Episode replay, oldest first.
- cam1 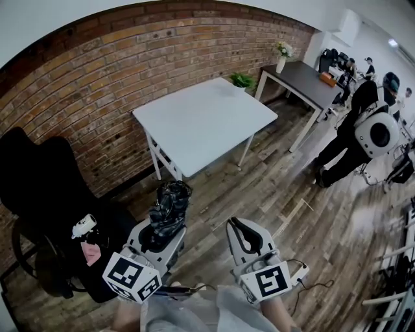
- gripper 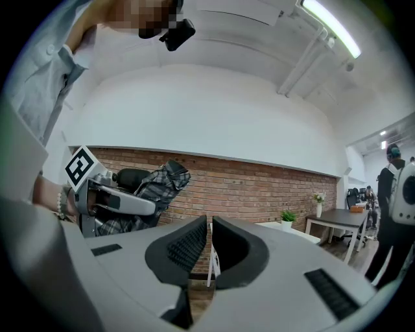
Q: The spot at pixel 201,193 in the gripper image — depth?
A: ~1096 mm.
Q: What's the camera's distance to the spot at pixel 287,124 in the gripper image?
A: ~1195 mm.
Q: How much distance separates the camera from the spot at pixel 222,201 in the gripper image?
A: ~1096 mm.
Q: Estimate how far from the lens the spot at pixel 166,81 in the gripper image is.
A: ~1156 mm.
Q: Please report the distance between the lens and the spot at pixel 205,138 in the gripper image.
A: ~1056 mm.
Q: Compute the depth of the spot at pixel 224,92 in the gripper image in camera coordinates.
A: ~1186 mm.
